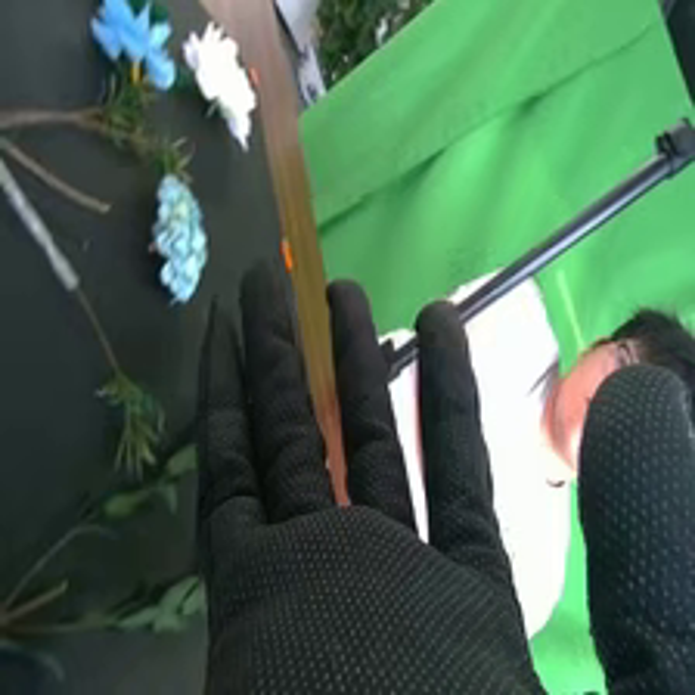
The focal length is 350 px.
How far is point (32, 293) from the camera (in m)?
0.15
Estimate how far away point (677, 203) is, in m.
1.17
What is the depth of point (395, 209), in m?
1.49
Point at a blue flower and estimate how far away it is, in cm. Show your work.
Pixel: (178, 234)
Opposite edges: (157, 242), (203, 233)
Span in pixels = √((203 - 157)² + (242 - 233)²) = 47 px
Real span ≈ 2.7 cm
Depth = focal length · real span / span in pixels = 350 · 2.7 / 47 = 20.1 cm
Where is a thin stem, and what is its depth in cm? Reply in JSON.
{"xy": [54, 181], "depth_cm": 17.6}
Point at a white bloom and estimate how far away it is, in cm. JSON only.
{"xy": [212, 57], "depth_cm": 32.0}
